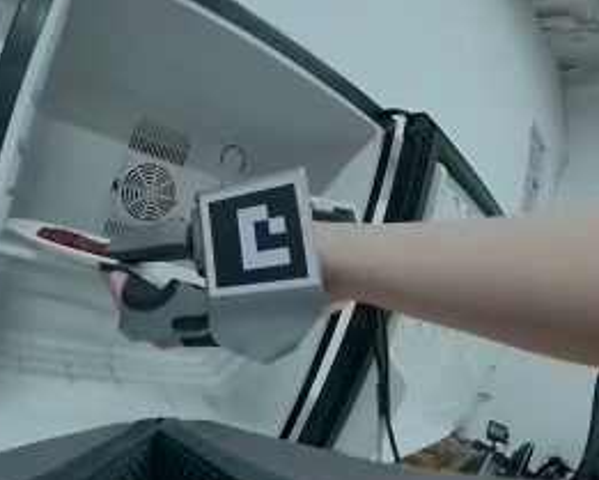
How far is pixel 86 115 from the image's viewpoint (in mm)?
372

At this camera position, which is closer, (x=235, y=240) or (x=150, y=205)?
(x=235, y=240)

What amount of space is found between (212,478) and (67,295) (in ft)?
1.394

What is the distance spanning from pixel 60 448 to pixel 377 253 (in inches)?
6.40

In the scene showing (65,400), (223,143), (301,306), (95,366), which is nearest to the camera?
(301,306)

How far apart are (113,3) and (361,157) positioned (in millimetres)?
323

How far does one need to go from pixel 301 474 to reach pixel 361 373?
353 millimetres

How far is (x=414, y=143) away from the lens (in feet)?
1.395

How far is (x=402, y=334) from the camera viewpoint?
1.610 ft

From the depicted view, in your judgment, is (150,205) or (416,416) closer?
(150,205)

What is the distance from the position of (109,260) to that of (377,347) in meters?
0.312

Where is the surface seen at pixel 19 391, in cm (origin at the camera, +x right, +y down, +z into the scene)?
(-27.8, 16.6, 26.0)

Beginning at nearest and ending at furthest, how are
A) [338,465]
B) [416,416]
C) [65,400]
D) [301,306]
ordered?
[338,465]
[301,306]
[65,400]
[416,416]

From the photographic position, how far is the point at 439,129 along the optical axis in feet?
1.421

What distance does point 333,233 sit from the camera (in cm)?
19.8

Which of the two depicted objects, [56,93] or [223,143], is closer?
[56,93]

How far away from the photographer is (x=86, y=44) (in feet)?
0.966

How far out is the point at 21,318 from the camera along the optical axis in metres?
0.346

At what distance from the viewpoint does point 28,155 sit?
32.6 centimetres

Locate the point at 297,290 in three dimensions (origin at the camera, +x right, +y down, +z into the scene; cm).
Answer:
(-0.1, 2.2, 15.6)

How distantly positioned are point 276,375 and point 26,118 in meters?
0.409

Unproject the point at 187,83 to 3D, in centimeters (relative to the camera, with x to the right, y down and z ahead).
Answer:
(-12.3, -19.1, 38.5)

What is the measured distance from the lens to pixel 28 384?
0.910 ft
